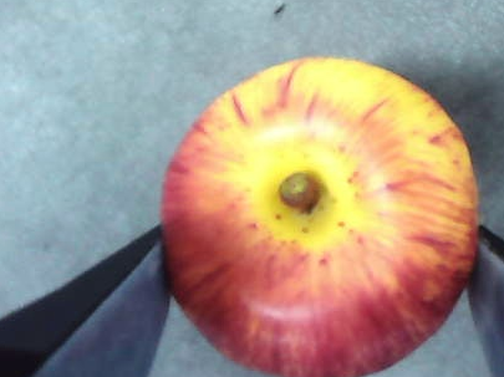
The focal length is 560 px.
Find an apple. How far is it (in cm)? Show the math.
Location: (320, 194)
Edge pixels: (161, 218), (477, 218)
Size in the image = 477 - 161 = 316 px
True size ≈ 6.4 cm
Depth = focal length * true size / size in the image = 560 * 6.4 / 316 = 11.3 cm
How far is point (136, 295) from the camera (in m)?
0.103
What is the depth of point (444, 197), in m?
0.105
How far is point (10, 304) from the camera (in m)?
0.174
